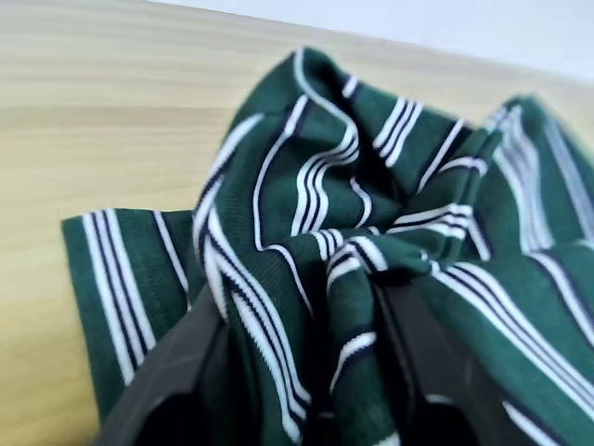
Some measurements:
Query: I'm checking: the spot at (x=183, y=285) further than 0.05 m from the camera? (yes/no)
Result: yes
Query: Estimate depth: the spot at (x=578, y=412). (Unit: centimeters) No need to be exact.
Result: It's 8 cm away.
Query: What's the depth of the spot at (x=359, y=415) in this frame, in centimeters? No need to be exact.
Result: Maybe 6 cm.
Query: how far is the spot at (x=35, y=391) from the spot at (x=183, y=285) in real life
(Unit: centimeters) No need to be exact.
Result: 5 cm or so.
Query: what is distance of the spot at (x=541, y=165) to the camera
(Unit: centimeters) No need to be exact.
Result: That's 12 cm.
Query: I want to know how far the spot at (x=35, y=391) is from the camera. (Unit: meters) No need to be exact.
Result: The depth is 0.08 m.
